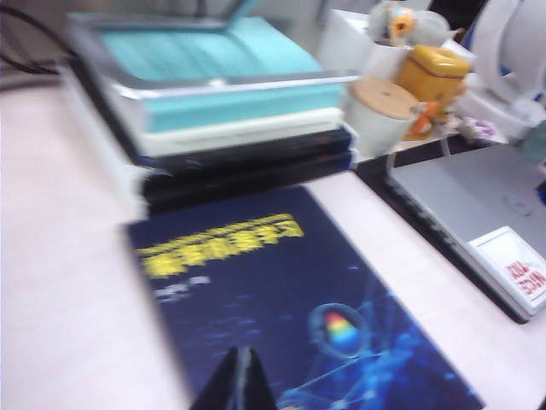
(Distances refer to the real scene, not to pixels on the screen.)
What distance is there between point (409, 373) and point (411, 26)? Around 48 centimeters.
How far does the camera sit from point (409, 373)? Around 31 centimeters.
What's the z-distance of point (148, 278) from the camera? Around 30 centimeters.
